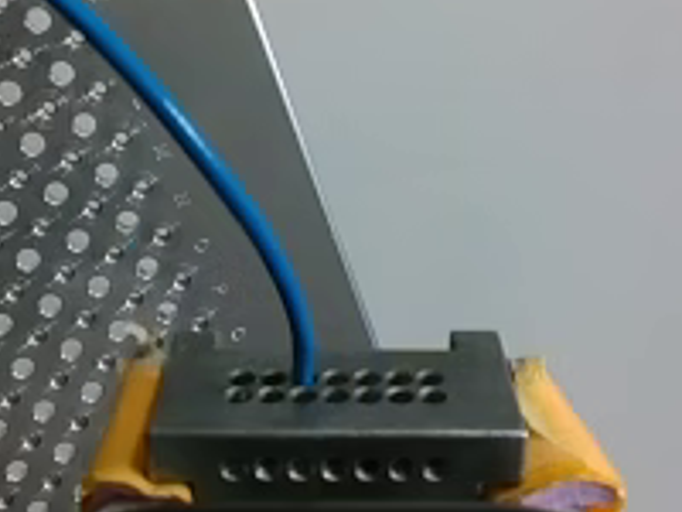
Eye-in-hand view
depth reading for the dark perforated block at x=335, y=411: 11 cm
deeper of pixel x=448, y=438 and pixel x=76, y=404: pixel x=76, y=404
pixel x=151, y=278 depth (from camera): 40 cm
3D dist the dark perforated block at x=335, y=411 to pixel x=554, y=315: 101 cm
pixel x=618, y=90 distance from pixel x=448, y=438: 100 cm
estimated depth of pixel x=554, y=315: 110 cm
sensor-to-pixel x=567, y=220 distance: 101 cm
